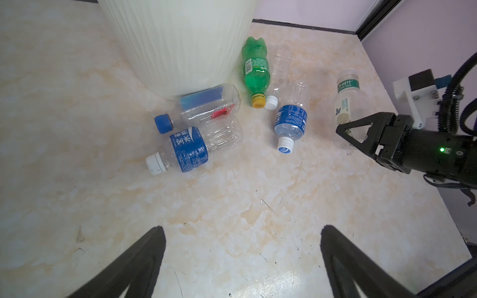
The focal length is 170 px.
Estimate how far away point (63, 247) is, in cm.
23.2
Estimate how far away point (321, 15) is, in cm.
58.9
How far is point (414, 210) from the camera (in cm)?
41.9
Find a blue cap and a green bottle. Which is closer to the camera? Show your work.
Blue cap: at (163, 120), depth ≈ 28.9 cm
Green bottle: at (254, 50), depth ≈ 38.3 cm
Depths: 28.9 < 38.3
Closer to the camera: blue cap
